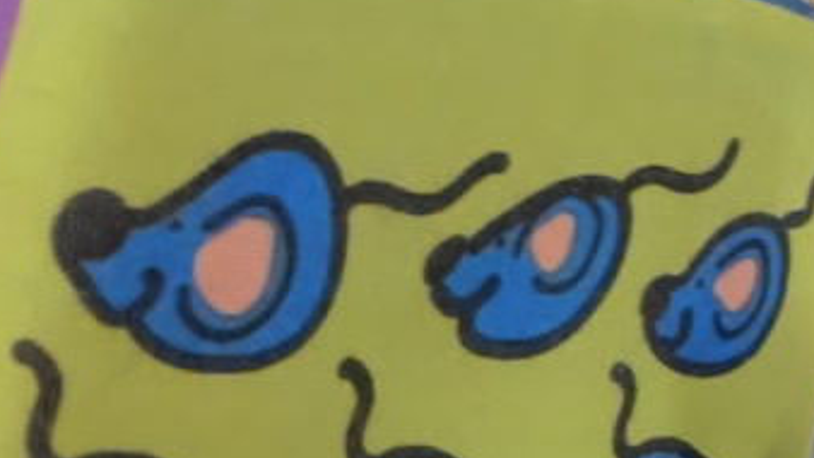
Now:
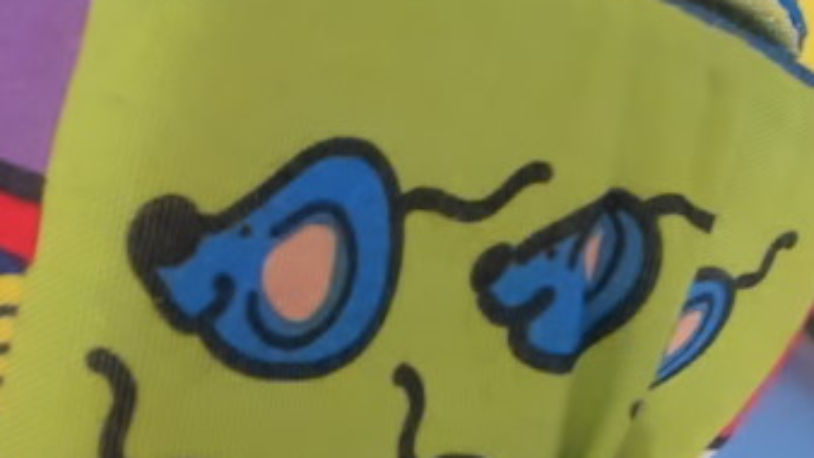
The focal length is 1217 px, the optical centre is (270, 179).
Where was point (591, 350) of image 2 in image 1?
moved
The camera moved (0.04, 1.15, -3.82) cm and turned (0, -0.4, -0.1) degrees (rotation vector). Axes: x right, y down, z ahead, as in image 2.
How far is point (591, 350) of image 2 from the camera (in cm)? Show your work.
Same point in image 1: it moved, so can't triangulate
Depth by eye ≈ 8.6 cm
